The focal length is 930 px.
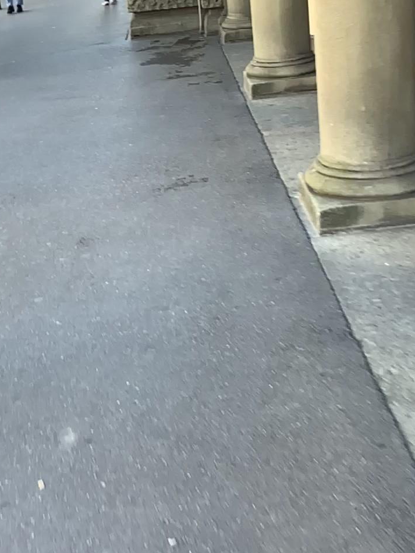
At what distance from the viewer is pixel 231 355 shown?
2957mm

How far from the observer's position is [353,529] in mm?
2107

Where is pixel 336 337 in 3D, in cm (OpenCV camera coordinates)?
(40, 19, 298)

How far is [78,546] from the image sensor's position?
2.16 meters

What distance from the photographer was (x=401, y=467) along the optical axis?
229cm

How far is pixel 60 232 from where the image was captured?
14.1ft

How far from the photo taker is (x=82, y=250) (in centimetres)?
404

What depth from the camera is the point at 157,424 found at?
261 centimetres

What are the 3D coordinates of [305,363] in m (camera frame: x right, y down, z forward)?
(0.29, 0.26, 2.84)

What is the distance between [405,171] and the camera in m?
3.89

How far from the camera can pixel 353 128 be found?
381 centimetres
